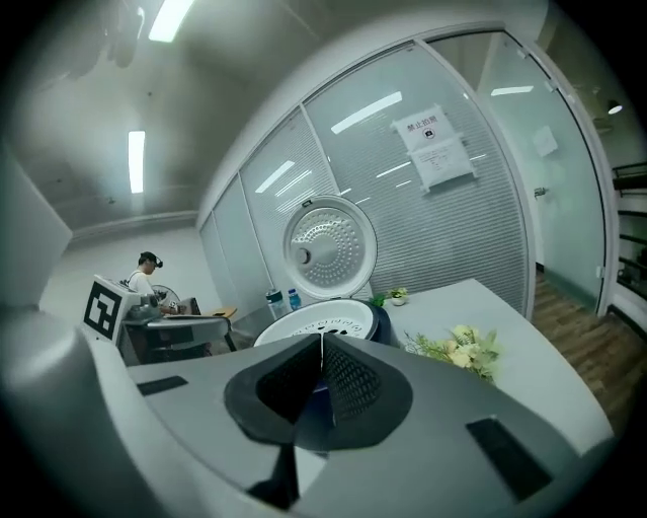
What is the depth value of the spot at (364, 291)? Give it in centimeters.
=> 110.9 cm from the camera.
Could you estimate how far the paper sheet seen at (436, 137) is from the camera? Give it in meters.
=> Roughly 0.617 m.
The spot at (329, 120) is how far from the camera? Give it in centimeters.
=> The depth is 92.2 cm.
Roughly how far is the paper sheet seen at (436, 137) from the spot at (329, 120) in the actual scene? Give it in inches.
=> 30.2 in
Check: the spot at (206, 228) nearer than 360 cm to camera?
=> Yes
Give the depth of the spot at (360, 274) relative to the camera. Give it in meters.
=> Its depth is about 0.354 m.
